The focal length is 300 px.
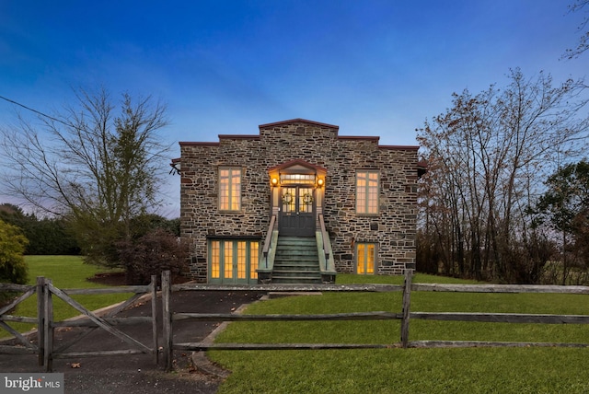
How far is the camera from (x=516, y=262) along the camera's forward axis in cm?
1362

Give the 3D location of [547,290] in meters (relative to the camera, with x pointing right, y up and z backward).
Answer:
(4.04, -1.49, -4.83)

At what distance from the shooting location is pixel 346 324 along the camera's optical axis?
6.45 m

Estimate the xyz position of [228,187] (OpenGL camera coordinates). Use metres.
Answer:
(-3.27, 0.48, -14.99)

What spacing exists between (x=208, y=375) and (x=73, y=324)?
6.93 ft

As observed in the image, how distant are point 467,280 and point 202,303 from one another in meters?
13.4

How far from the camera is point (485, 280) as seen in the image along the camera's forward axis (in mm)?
16156

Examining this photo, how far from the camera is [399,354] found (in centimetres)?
451

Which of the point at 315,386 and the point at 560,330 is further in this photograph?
the point at 560,330

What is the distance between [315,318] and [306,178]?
10.4 meters

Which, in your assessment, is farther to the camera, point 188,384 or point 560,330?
point 560,330

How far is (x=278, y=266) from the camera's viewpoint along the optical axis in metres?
12.0

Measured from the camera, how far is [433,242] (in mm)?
19844

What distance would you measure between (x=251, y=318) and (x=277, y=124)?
38.7 feet

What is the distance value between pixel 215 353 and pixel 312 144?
11.7m

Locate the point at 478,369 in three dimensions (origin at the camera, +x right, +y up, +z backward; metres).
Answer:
(2.48, -2.33, -4.09)

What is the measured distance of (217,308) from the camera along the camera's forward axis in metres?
8.62

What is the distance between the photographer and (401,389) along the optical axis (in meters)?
3.58

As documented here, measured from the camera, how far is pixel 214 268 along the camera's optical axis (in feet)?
48.5

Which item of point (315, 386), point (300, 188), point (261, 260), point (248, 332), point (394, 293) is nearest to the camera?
point (315, 386)

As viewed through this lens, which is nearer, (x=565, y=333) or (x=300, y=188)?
(x=565, y=333)

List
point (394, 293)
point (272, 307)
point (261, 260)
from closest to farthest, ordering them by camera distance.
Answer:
point (272, 307) < point (394, 293) < point (261, 260)

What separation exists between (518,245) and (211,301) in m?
13.8
